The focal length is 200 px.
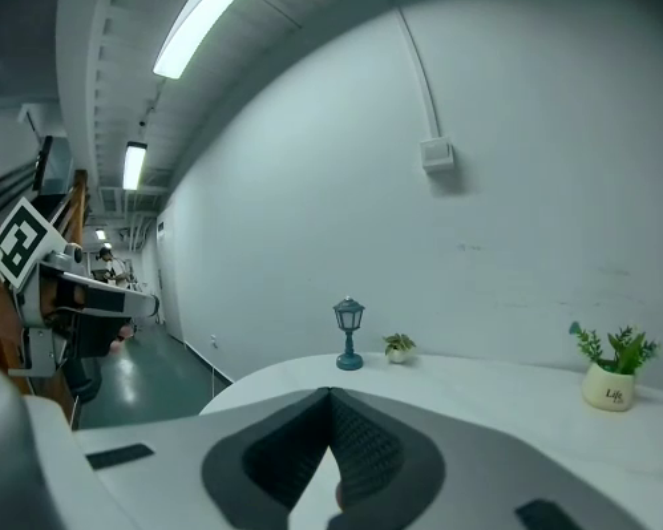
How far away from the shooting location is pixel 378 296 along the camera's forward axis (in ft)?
2.176

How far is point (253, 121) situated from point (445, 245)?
1357mm

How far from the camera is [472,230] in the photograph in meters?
0.486

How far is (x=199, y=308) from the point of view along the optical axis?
5.745ft

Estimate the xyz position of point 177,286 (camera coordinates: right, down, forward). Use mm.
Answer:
(-2045, 233, 2277)

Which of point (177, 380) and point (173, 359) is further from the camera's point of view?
point (173, 359)

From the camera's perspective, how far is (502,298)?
0.433 metres

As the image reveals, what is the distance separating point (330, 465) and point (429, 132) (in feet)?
2.757

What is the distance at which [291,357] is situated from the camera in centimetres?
94.1

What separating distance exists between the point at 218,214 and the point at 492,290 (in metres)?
1.658

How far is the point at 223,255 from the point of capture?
4.443 feet

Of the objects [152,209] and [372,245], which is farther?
[152,209]

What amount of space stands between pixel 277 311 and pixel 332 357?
0.517m

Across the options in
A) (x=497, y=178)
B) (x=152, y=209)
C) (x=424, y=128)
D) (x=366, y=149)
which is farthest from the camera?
(x=152, y=209)

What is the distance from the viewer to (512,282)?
42.0 cm

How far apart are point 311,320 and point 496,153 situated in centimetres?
88.5

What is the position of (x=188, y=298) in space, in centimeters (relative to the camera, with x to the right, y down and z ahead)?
(-164.6, 34.3, 199.5)

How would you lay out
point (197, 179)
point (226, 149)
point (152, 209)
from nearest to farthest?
1. point (226, 149)
2. point (197, 179)
3. point (152, 209)

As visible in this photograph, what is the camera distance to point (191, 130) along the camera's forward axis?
186.3 centimetres

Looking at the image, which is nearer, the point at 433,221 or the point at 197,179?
the point at 433,221

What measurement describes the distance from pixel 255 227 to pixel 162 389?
5.778 ft

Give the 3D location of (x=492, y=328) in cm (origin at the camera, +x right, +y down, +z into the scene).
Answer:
(44.3, 16.4, 44.4)

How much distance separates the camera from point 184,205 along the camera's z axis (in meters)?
2.029
